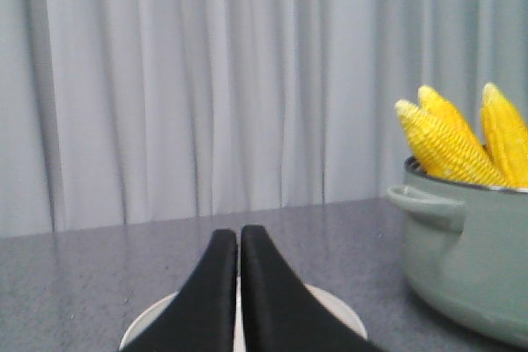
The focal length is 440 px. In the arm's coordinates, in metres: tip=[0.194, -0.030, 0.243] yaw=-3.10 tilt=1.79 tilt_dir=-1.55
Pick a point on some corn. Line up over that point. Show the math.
Corn: at (446, 155)
Spot straight below the gripper: below the image
Offset right in the image ≈ 0.193 m
Offset up in the image ≈ 0.269 m
Image right, in the arm's axes = (cos(yaw), sin(yaw)) = (cos(-3.10), sin(-3.10)) = (-0.999, -0.042)
Image up, in the arm's axes = (-sin(yaw), cos(yaw)) = (0.042, -0.999)
Move = offset right * image right + offset up * image up = 0.193 * (-0.999, -0.042) + 0.269 * (0.042, -0.999) = (-0.182, -0.277) m
New position = tip + move = (0.194, -0.030) + (-0.182, -0.277) = (0.012, -0.307) m
Distance to move = sqrt((-0.182)^2 + (-0.277)^2) = 0.331 m
Already lined up (within 0.02 m)? 0.331 >= 0.02, so no
